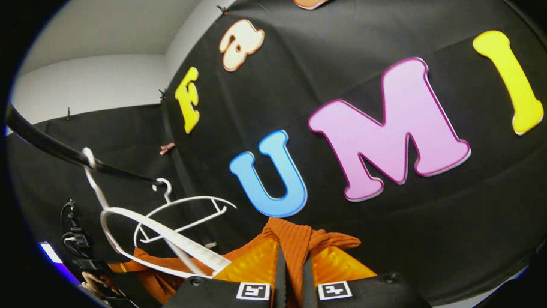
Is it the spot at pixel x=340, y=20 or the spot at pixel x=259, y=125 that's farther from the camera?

Probably the spot at pixel x=259, y=125.

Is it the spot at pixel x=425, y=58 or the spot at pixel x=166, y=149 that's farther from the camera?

Probably the spot at pixel x=166, y=149.

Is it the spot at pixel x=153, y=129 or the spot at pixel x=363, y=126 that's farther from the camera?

Probably the spot at pixel x=153, y=129.

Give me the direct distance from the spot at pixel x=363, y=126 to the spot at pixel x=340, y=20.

33 centimetres or so.

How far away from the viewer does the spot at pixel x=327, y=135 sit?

46 centimetres from the camera.

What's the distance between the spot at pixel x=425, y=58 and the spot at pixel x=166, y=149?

approx 125 centimetres

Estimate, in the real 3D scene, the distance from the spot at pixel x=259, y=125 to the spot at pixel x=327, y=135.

The distance is about 23 centimetres.

